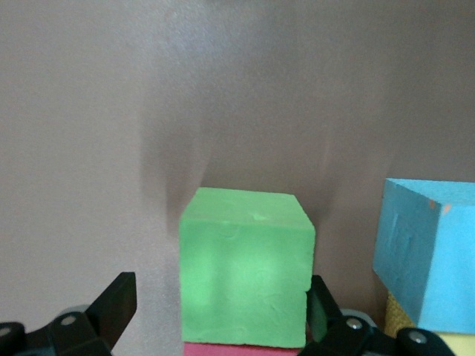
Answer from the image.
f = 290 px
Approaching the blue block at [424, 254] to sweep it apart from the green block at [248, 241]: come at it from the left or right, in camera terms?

Left.

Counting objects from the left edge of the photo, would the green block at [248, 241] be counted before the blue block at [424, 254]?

Yes.

